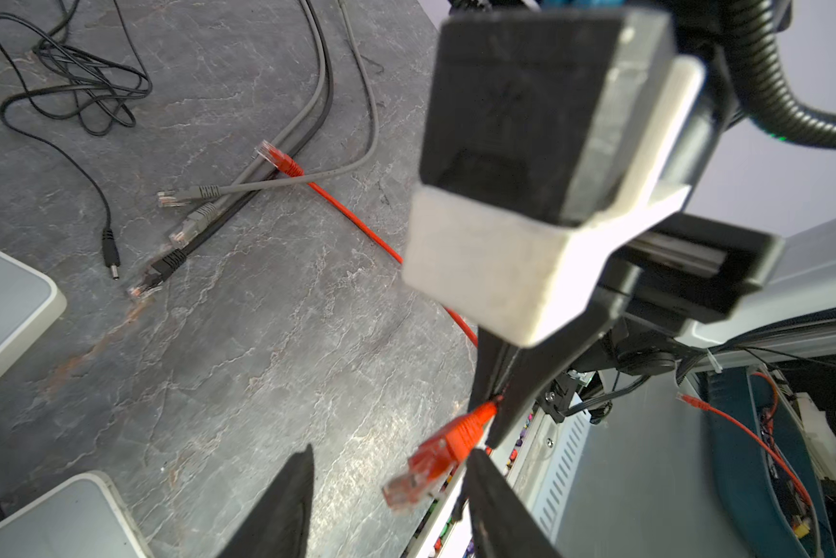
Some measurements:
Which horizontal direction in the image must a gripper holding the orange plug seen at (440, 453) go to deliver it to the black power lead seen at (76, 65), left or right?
left
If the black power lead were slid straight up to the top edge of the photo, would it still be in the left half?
yes
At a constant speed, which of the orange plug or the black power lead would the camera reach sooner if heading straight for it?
the orange plug
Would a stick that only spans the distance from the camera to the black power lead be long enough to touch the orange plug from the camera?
yes
